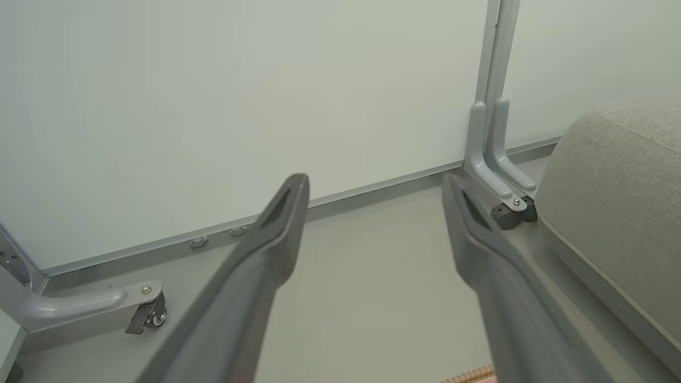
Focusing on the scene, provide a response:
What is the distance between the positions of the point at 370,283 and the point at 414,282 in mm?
82

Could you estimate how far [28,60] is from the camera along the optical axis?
43.6cm

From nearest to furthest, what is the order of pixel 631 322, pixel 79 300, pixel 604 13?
pixel 631 322 < pixel 79 300 < pixel 604 13

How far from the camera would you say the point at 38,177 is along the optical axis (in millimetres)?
525

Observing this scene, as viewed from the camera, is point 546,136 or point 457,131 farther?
point 546,136

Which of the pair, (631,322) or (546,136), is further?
(546,136)

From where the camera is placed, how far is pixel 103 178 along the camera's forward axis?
559 mm

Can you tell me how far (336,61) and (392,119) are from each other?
0.569 feet

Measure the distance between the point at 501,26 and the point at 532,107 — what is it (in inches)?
9.30

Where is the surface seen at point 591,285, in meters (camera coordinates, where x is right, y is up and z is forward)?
(0.402, -0.152, 0.506)

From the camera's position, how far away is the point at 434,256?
0.664 meters

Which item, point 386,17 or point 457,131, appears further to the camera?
point 457,131

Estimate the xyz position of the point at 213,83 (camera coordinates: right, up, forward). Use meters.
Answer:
(-0.199, 0.170, 0.527)

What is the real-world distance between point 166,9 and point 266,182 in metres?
0.327

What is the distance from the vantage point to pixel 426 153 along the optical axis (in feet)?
2.461

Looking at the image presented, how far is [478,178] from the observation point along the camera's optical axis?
745 mm

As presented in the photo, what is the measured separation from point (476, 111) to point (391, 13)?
11.81 inches

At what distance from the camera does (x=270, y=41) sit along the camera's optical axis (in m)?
0.516

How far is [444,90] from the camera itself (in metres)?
0.665

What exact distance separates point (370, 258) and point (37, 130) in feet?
1.886

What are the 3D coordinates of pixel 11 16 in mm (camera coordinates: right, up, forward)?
(-409, 216, 404)

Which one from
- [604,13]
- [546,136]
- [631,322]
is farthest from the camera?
[546,136]

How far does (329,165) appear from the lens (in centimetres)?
68.5
